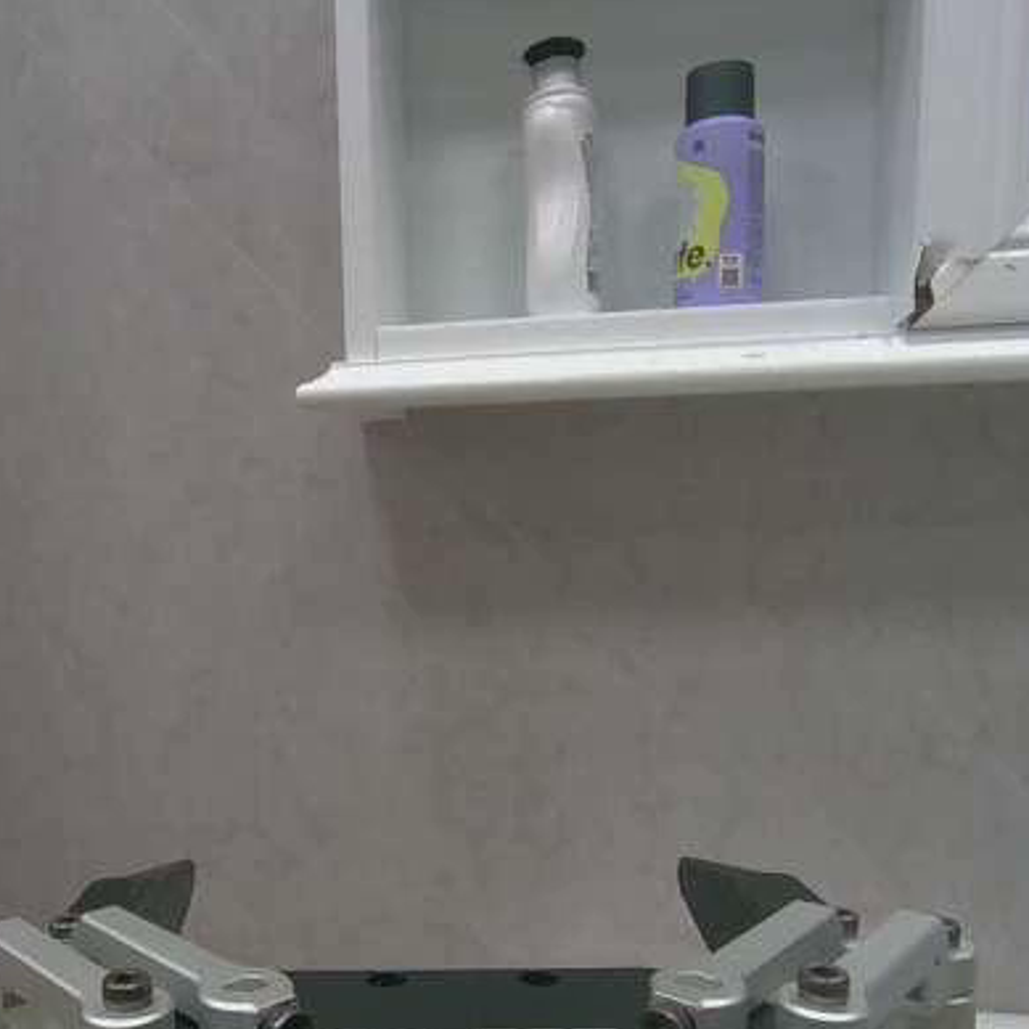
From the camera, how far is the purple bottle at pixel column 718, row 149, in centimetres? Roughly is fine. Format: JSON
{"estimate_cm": 51}
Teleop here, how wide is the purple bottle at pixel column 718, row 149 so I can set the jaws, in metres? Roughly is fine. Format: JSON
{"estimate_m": 0.04}
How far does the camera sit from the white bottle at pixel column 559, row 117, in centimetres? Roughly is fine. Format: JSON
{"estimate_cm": 54}
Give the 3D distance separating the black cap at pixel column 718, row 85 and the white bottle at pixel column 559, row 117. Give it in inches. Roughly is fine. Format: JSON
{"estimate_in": 3}
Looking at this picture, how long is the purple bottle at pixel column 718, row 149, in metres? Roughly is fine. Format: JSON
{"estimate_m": 0.12}
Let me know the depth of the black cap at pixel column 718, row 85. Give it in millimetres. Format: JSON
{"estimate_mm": 510}
